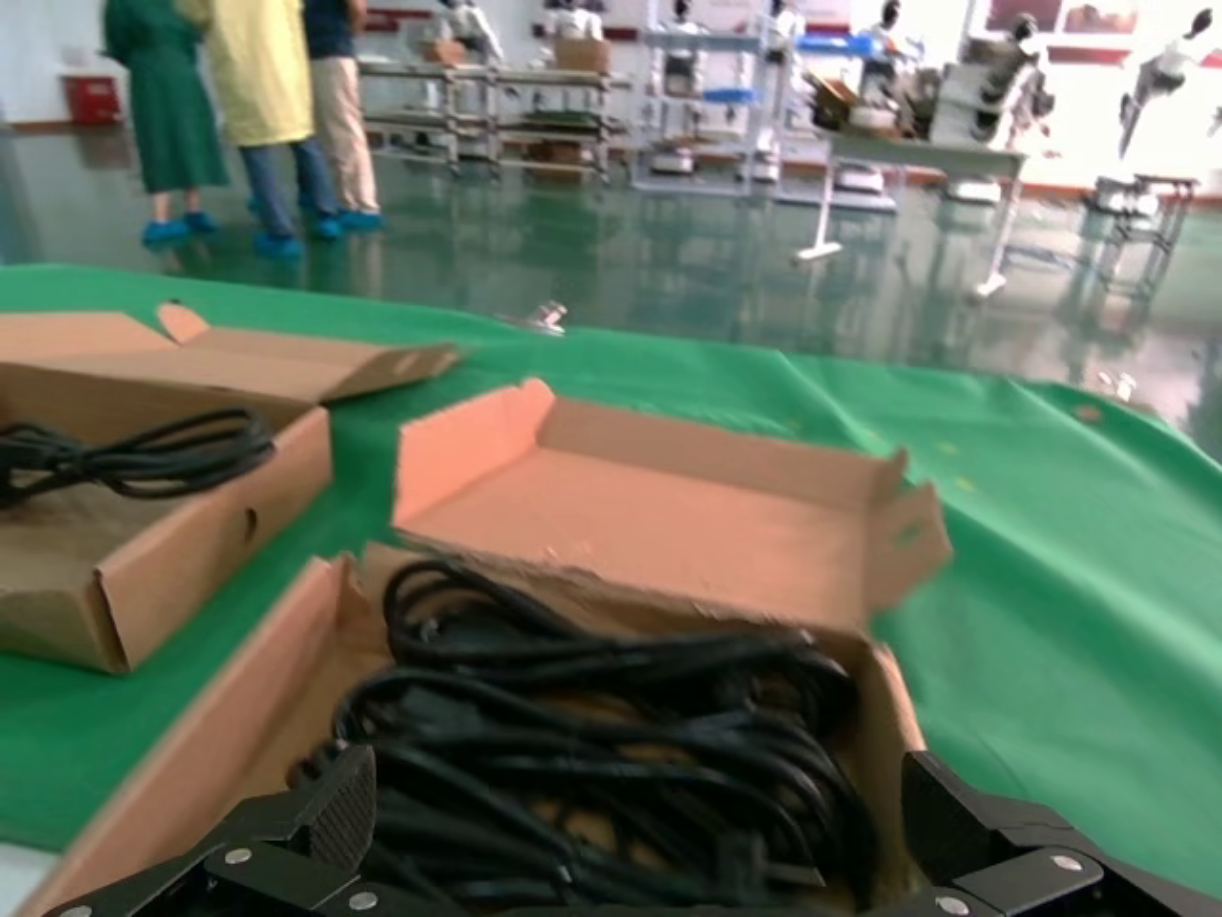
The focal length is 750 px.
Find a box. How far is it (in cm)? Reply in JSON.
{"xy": [587, 56], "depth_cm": 486.9}
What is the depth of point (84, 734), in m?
0.29
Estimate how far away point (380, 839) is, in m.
0.23
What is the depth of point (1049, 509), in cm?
47.9
